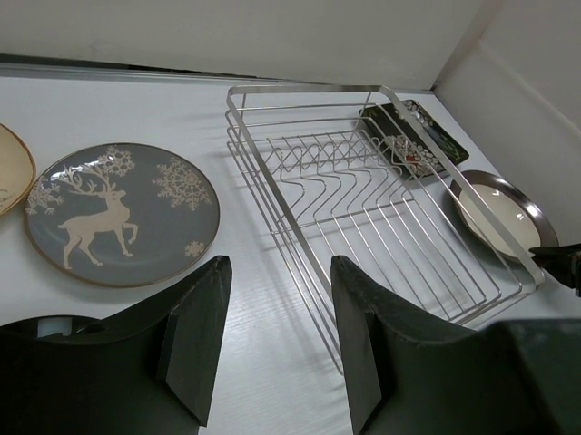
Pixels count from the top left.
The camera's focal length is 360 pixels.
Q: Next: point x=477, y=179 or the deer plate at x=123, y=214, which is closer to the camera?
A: the deer plate at x=123, y=214
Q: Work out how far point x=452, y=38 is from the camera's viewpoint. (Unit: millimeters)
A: 844 mm
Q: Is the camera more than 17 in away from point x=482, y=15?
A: yes
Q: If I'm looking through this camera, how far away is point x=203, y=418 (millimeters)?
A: 109 mm
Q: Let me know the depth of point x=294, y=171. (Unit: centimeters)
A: 58.0 cm
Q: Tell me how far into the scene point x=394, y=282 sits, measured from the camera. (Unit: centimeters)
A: 51.3 cm
